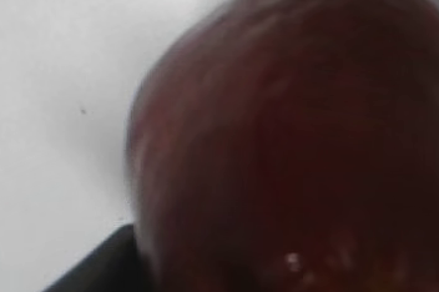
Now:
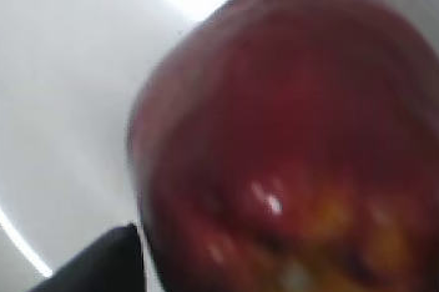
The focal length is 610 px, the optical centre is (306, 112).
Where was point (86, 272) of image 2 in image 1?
on the gripper
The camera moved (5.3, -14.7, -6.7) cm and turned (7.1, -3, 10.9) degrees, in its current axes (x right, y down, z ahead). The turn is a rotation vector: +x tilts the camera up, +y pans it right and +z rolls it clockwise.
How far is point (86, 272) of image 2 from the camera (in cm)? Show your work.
Same point in image 1: it moves with the camera, so can't triangulate
Depth ≈ 9.6 cm
